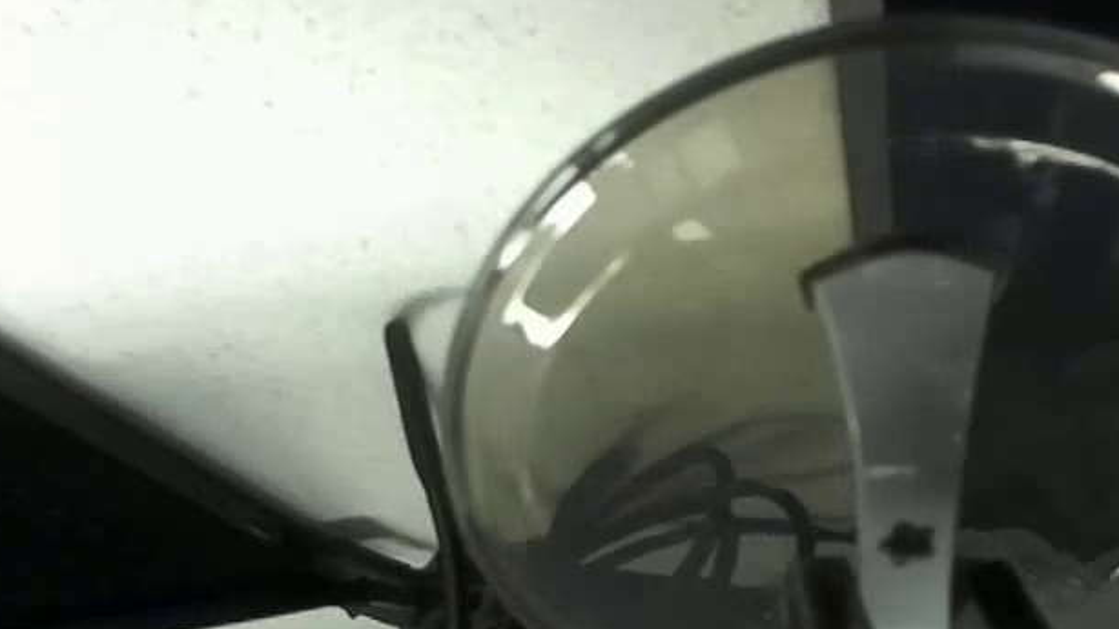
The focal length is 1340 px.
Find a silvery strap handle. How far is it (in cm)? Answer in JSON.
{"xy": [915, 363], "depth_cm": 16.2}
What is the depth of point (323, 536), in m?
0.499
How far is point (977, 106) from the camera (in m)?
0.156
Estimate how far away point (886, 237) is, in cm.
16.4
